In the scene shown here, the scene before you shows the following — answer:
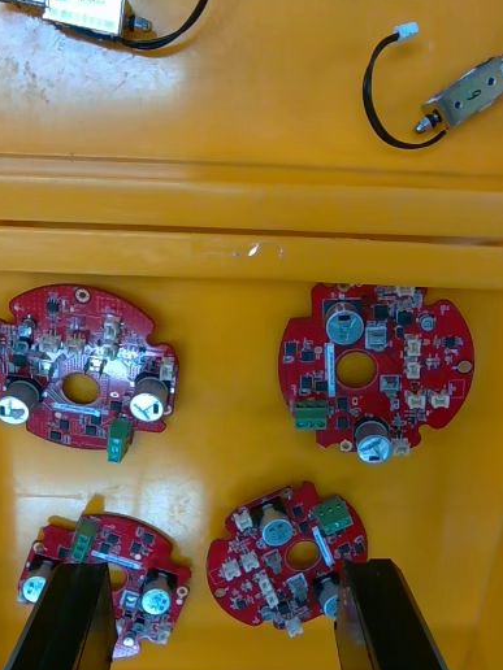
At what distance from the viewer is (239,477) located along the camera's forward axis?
0.27 m

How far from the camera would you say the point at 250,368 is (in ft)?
0.83

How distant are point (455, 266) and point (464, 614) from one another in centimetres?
24.6

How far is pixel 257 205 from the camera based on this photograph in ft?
0.55

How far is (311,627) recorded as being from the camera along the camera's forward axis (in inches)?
12.26

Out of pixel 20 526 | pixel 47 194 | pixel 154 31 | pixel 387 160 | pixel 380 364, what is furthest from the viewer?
pixel 20 526

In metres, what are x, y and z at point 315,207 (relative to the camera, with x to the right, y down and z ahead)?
(0.021, -0.042, 0.167)

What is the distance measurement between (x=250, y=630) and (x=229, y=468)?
118 mm

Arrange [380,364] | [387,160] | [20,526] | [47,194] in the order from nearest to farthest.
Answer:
[47,194]
[387,160]
[380,364]
[20,526]

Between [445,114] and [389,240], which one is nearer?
[389,240]

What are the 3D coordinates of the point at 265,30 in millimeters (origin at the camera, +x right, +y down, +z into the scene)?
(6, -123, 206)

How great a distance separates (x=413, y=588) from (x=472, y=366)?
0.496 feet

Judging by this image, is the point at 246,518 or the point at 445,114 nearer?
the point at 445,114

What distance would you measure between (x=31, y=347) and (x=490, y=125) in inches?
8.87

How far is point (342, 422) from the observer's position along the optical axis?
257 mm

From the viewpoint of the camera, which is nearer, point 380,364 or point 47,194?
point 47,194

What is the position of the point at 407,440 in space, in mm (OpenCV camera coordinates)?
(77, 53, 257)

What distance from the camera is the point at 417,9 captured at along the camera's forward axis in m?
0.21

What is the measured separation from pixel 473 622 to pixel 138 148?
0.33 m

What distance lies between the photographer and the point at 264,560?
0.899 ft

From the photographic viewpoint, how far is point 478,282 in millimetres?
178

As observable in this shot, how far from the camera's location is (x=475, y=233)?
0.17 meters

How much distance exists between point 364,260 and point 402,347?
8.0cm
